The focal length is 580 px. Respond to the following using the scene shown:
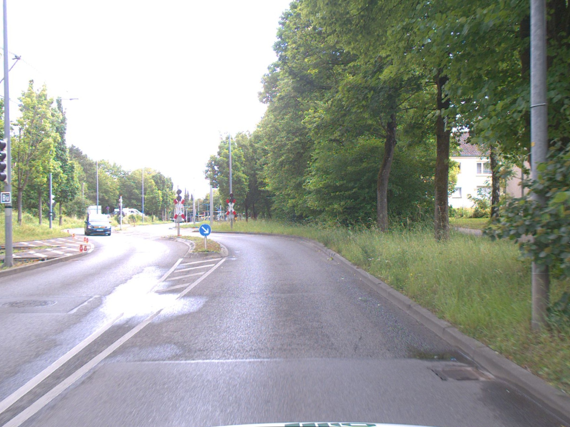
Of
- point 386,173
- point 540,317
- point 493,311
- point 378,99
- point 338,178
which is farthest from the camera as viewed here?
point 338,178

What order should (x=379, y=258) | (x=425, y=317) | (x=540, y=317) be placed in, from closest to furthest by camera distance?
(x=540, y=317) < (x=425, y=317) < (x=379, y=258)

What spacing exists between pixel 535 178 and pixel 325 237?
604 inches

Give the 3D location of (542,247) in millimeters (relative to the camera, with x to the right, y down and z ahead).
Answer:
(2722, 340, 6006)

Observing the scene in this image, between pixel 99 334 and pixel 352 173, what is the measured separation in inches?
741

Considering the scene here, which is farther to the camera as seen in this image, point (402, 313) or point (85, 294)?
point (85, 294)

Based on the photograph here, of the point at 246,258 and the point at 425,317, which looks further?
the point at 246,258

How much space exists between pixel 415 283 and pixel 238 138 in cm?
5552

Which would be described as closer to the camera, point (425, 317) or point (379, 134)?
point (425, 317)

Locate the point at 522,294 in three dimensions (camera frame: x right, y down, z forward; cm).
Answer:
(315, 102, 755)

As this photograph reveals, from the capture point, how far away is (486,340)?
6.02m

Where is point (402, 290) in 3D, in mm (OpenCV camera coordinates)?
(1990, 1242, 9738)

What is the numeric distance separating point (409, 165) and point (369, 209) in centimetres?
254

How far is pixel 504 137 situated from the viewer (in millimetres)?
9067

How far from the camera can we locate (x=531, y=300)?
6806mm

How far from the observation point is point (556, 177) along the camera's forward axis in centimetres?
604

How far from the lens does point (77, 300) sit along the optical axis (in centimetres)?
1001

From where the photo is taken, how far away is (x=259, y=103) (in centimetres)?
3806

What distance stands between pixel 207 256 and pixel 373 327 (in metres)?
12.3

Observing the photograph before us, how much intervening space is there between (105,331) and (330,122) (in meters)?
19.1

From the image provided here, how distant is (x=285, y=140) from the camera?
31.6 metres

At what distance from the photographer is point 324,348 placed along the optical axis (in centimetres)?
646

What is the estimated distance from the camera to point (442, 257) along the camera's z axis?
11661mm
